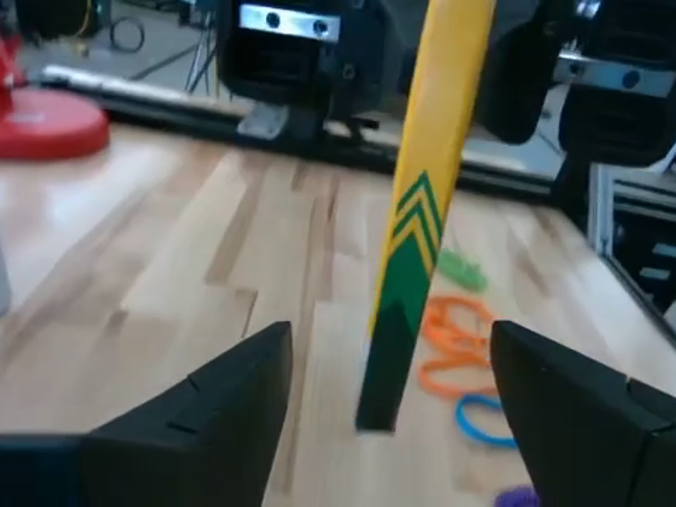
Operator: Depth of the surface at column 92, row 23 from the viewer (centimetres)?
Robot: Around 414.0 centimetres.
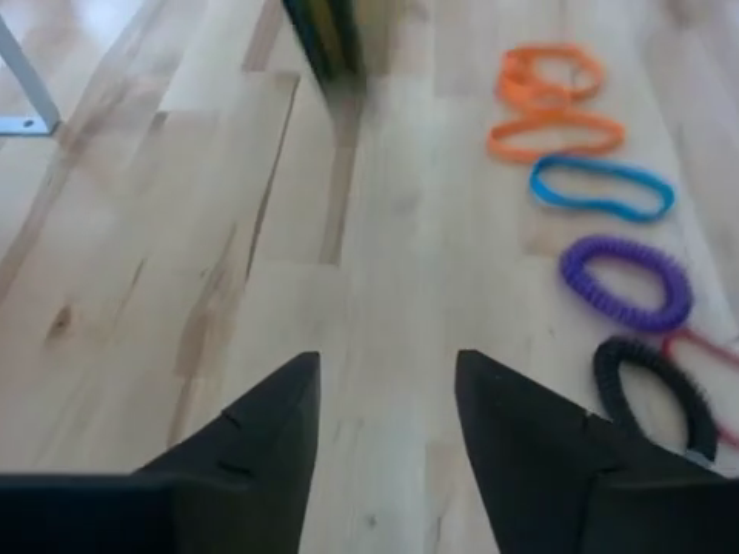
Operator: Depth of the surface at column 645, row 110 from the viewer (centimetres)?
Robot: Around 30.8 centimetres.
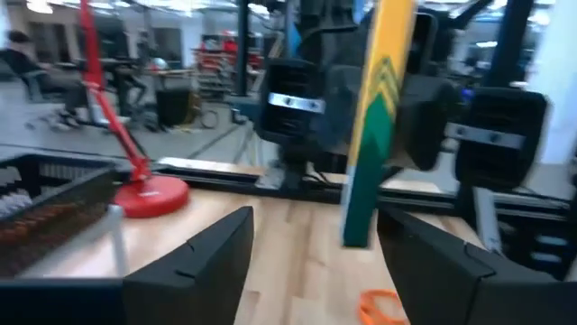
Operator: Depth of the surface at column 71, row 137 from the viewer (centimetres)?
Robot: Around 400.4 centimetres.
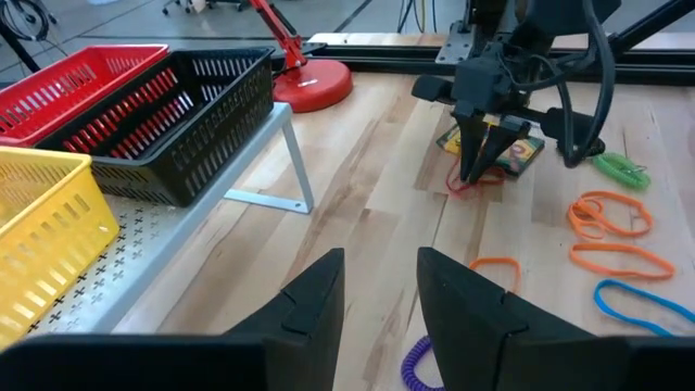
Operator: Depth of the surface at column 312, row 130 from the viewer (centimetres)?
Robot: Around 54.6 centimetres.
